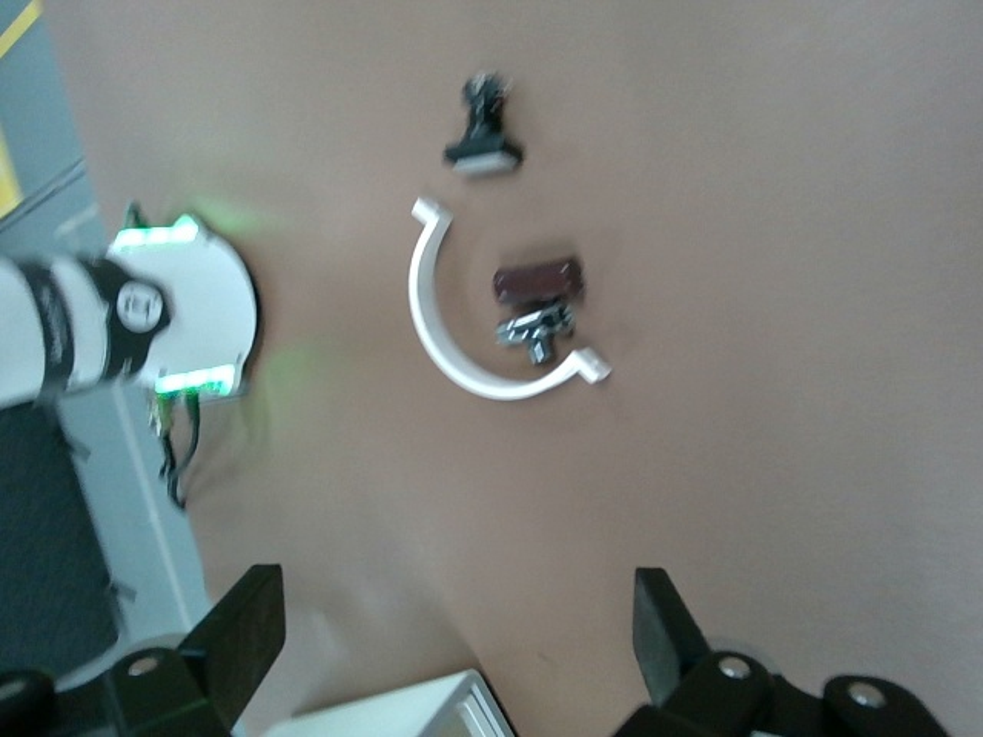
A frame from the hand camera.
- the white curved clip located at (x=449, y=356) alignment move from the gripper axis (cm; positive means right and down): -3, -5
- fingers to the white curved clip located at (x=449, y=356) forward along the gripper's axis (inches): 13
